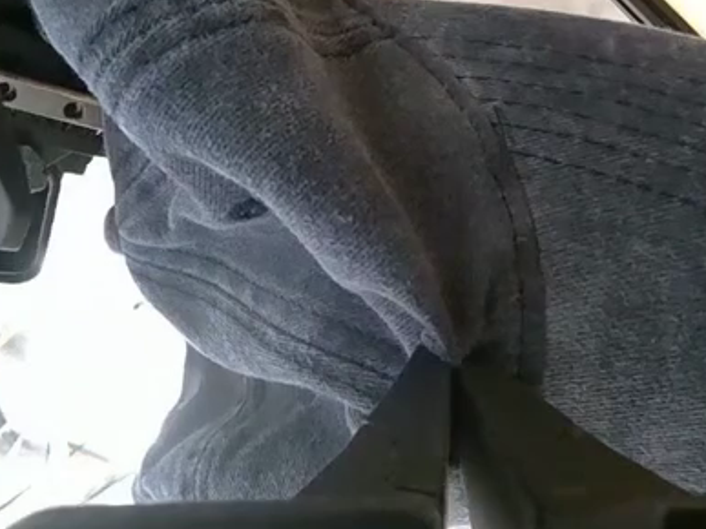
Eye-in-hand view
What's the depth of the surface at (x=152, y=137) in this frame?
Close to 11.8 cm.
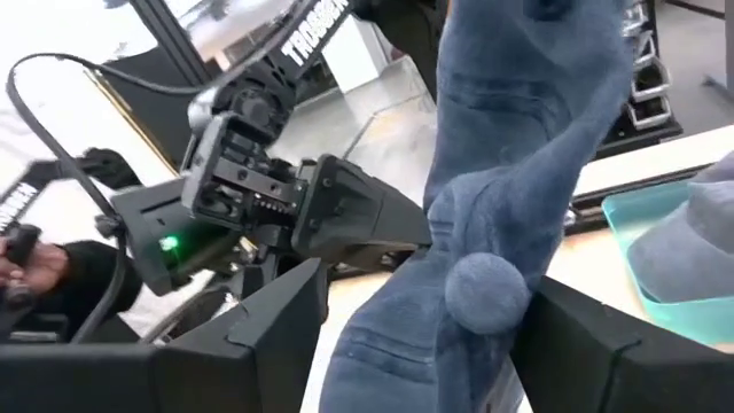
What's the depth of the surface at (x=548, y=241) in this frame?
Close to 8.1 cm.
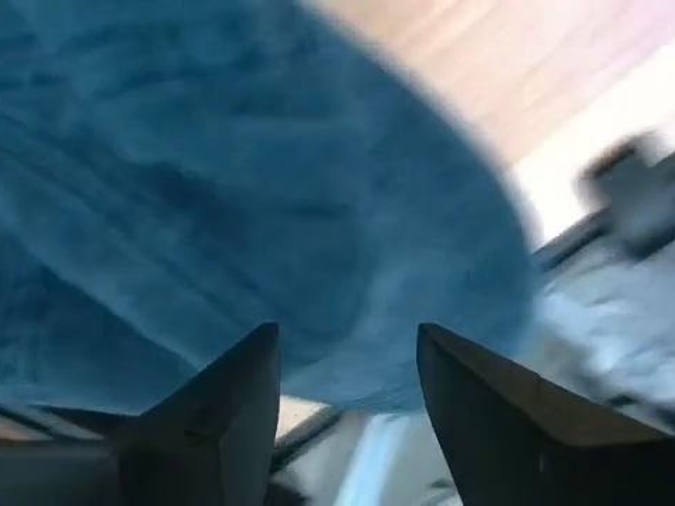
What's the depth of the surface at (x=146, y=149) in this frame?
Close to 15.2 cm.
